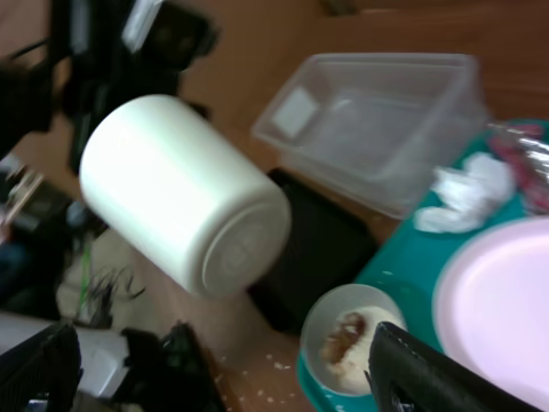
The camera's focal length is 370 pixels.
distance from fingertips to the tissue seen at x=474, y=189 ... 41.6 centimeters.
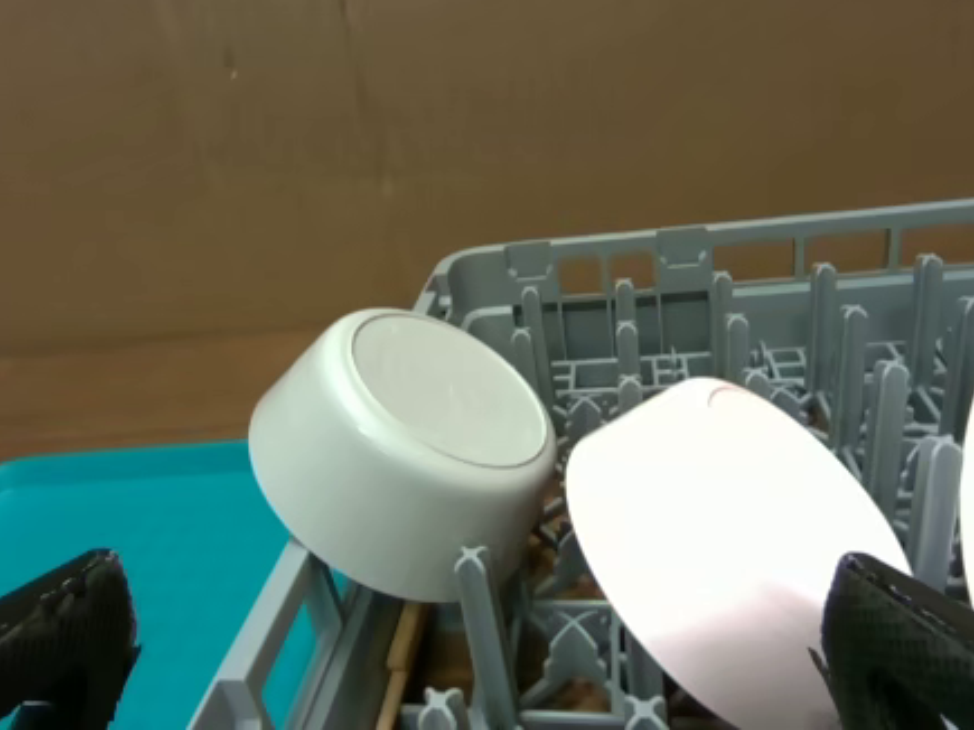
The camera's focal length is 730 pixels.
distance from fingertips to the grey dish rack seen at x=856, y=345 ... 33.0 centimeters.
